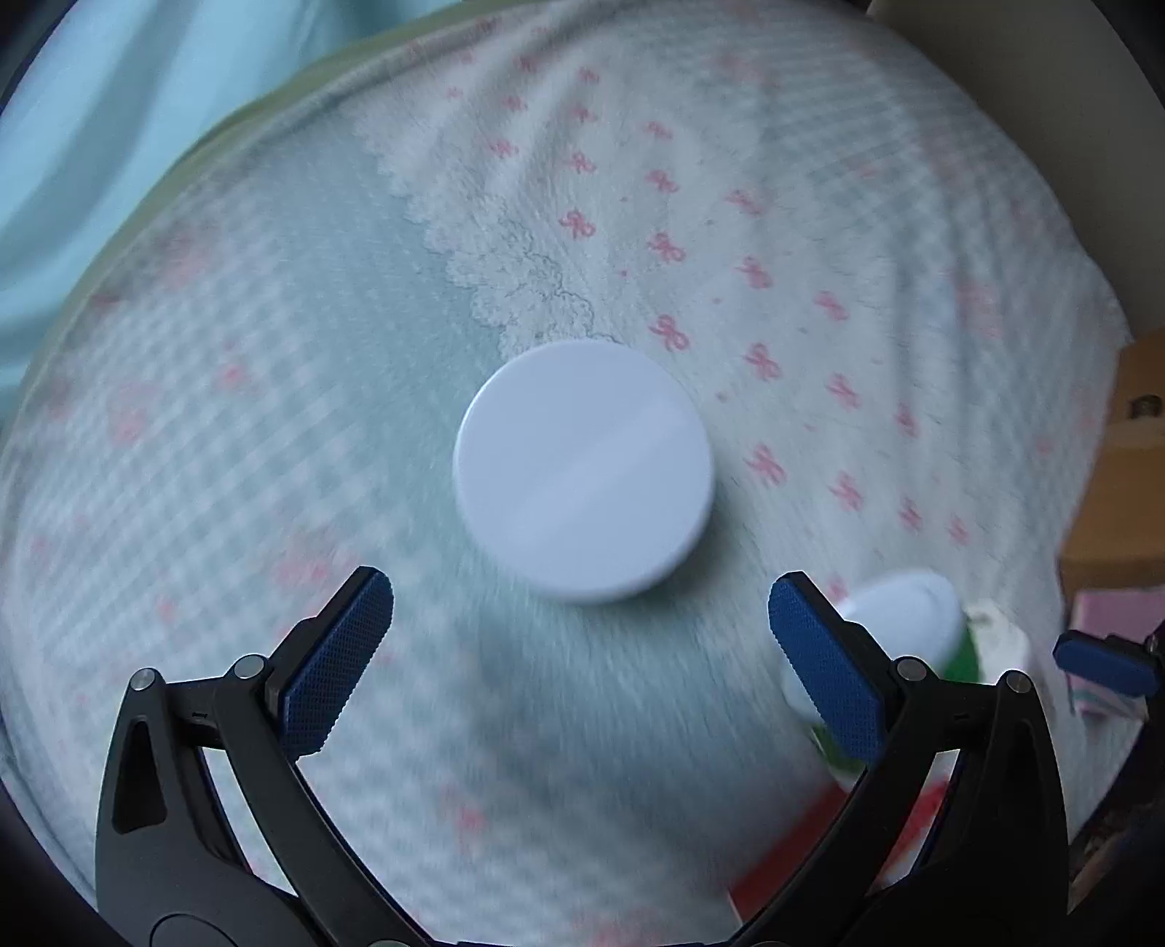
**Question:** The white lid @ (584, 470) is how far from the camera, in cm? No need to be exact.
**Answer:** 11cm

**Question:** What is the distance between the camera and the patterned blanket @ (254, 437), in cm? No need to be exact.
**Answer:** 15cm

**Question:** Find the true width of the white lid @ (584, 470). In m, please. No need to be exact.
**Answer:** 0.07m

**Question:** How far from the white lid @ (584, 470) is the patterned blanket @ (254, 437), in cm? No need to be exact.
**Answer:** 14cm

